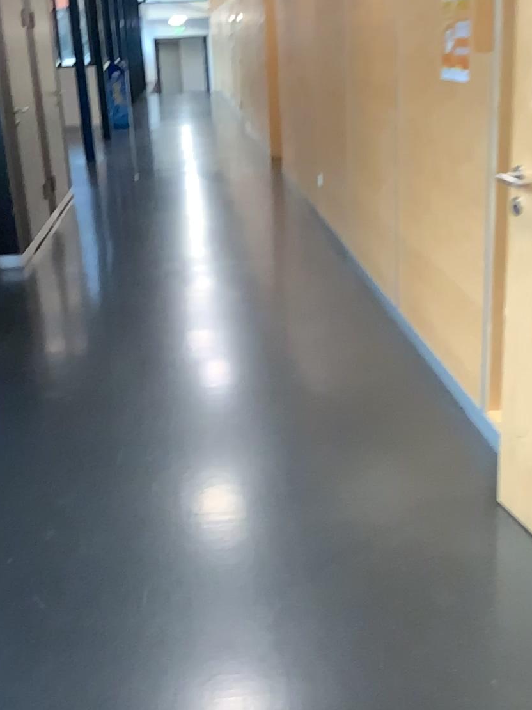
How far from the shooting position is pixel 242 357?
191 inches

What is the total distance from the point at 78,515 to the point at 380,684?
130cm

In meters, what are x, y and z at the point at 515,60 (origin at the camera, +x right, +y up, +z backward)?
(0.69, 0.81, -2.85)

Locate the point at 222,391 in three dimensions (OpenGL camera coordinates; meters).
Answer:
(-0.19, -0.16, -4.39)

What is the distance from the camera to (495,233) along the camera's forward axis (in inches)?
119

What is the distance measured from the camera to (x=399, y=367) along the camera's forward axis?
473 centimetres

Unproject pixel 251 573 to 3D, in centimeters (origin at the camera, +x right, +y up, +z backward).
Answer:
(-4, -63, -288)

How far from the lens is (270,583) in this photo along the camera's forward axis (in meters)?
2.83

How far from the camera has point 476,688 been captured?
91.2 inches

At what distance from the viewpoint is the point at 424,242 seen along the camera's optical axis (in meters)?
4.52

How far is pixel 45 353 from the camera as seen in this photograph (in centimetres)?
485

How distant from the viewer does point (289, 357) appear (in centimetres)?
484

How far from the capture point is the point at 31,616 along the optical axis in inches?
106
